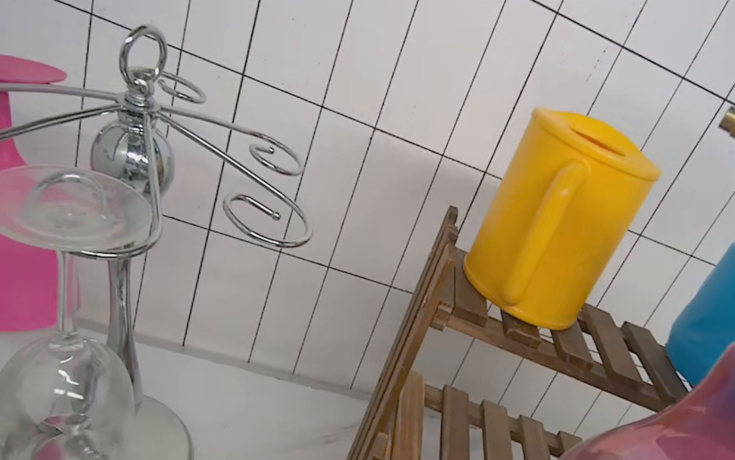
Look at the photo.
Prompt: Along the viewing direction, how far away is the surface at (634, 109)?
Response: Depth: 0.568 m.

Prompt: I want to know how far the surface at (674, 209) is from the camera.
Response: It's 0.625 m away.

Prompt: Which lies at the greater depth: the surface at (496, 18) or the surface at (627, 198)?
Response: Looks like the surface at (496, 18).

